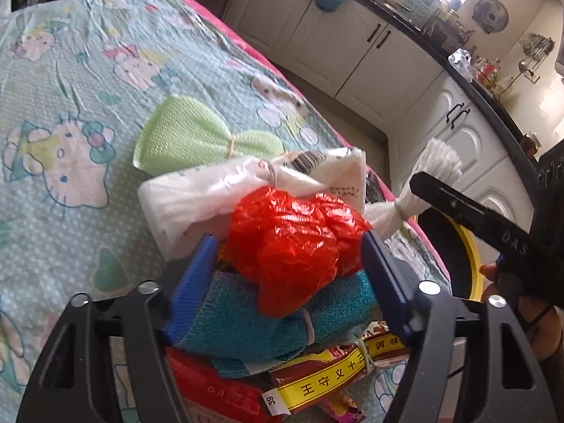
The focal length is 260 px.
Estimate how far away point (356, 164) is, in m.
0.18
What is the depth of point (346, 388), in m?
0.15
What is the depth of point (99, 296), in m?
0.12
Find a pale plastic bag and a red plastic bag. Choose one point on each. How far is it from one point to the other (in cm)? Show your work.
Pale plastic bag: at (188, 204), depth ~ 11.7 cm
Red plastic bag: at (282, 243), depth ~ 10.5 cm
Gap across the image ~ 4.8 cm
Depth gap = 11.7 - 10.5 = 1.2 cm
Total distance = sqrt(gap across the image**2 + depth gap**2) = sqrt(4.8**2 + 1.2**2) = 4.9 cm
